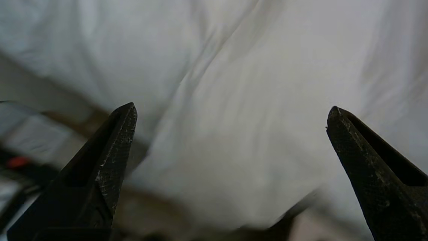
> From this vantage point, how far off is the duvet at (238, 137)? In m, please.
Approximately 0.423 m
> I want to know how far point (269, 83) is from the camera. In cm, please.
Approximately 40.9 cm
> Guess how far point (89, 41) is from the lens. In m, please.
Approximately 0.422 m
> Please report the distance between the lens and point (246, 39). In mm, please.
Approximately 412 mm
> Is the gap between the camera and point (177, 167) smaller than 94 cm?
Yep
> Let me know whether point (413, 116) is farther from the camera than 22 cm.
Yep
